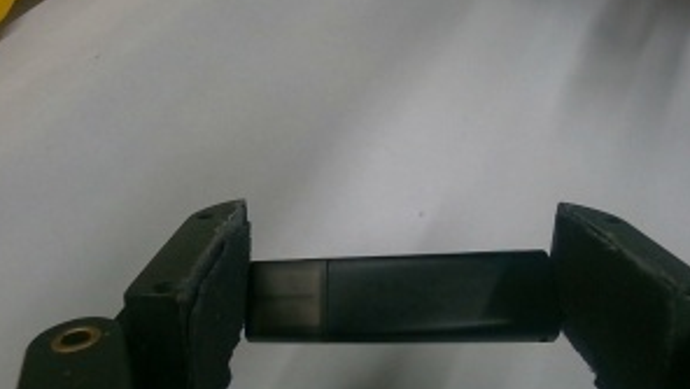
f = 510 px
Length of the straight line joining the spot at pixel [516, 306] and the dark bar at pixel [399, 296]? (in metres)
0.020 m.
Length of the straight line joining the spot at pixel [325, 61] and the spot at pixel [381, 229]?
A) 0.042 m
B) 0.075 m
B
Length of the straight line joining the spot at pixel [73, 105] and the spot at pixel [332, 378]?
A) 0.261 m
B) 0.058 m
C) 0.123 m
C
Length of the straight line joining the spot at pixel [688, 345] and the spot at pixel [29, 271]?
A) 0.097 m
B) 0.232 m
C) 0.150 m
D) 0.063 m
C
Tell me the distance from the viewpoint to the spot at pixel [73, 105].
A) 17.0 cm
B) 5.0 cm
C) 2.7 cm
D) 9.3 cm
A
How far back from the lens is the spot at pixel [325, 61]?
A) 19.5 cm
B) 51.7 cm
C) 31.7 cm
A
